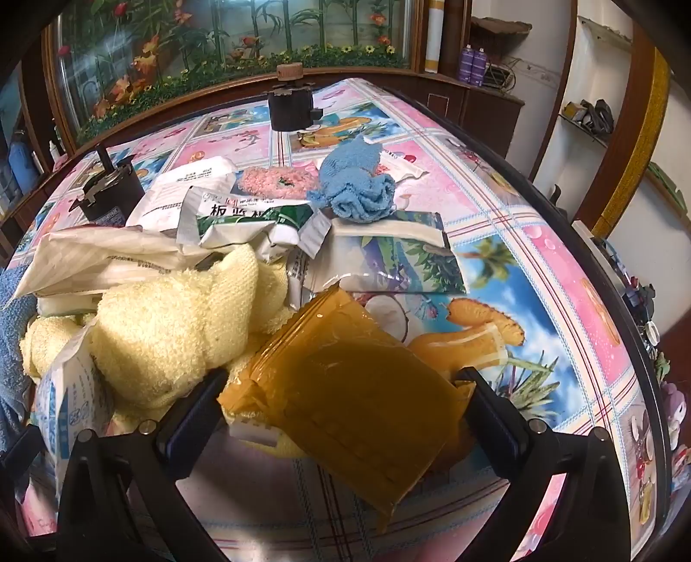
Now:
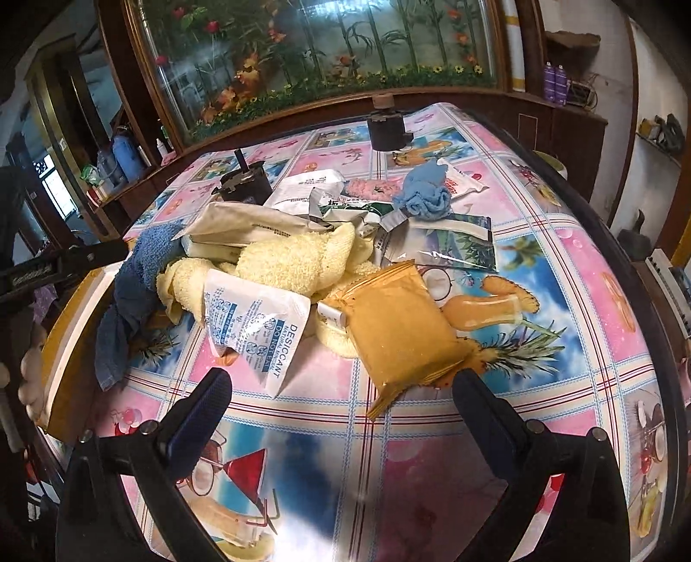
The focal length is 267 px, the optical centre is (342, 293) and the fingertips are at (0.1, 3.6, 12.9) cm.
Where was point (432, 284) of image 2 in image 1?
[382, 321]
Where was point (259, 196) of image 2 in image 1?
[126, 205]
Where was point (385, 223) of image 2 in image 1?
[306, 243]
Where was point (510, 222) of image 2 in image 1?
[466, 219]
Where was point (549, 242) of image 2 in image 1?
[519, 244]
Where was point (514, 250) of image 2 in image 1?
[479, 258]
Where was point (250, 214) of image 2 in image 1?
[99, 244]
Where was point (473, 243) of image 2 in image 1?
[430, 254]
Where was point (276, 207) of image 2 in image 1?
[143, 221]
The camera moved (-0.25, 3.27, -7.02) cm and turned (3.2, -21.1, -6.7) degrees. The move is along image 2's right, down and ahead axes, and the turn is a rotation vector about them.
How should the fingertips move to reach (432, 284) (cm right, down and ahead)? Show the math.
Match in image 1: (382, 321)
Lens distortion: small
With the camera's turn undone = (382, 321) rotated by (-3.2, 21.1, 6.7) degrees = (489, 353)
Disparity in y = 353 - 284 = 69 px
Pixels from centre = 353 - 293 = 60 px
Depth = (focal length * move down - pixels from centre * move ahead) / disparity = (267 * 3.27 - 60 * (-7.02)) / 69 = (873.09 - (-421.2)) / 69 = 1294.29 / 69 = 18.8 cm
Right of the camera: about 6.6 cm
Down from the camera: about -0.6 cm
Offset = (right, down, depth) - fingertips = (6.6, -0.6, 18.8) - (0.1, 3.6, 12.9) = (6.5, -4.2, 5.9) cm
Between the fingers? no
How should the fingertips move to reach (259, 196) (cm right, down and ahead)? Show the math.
Match in image 1: (126, 205)
Lens distortion: too large to triangulate
Depth: about 27.2 cm
Right of the camera: about -9.2 cm
Down from the camera: about -10.6 cm
Offset = (right, down, depth) - fingertips = (-9.2, -10.6, 27.2) - (0.1, 3.6, 12.9) = (-9.3, -14.2, 14.3) cm
Between the fingers? no
